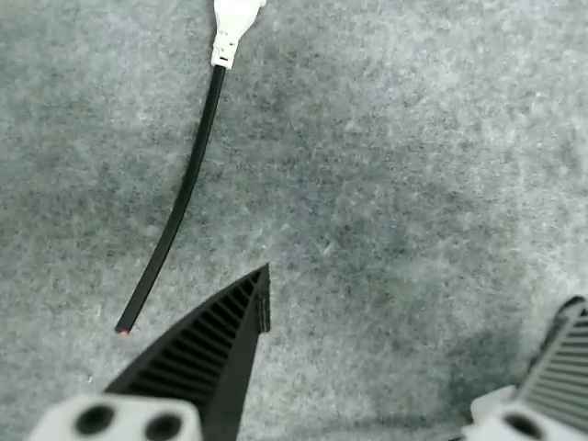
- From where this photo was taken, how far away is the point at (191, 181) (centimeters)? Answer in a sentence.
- It's roughly 18.8 cm from the lens.
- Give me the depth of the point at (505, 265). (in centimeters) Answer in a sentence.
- Its depth is about 18.6 cm.
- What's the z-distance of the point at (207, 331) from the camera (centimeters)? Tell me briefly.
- 10.1 cm from the camera.
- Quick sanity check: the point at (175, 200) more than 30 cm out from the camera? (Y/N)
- N
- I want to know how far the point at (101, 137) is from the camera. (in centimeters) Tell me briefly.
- Close to 19.3 cm.
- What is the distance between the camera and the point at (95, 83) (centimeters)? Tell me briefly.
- About 19.5 cm from the camera.
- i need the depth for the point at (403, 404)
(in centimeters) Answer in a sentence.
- It's 18.5 cm away.
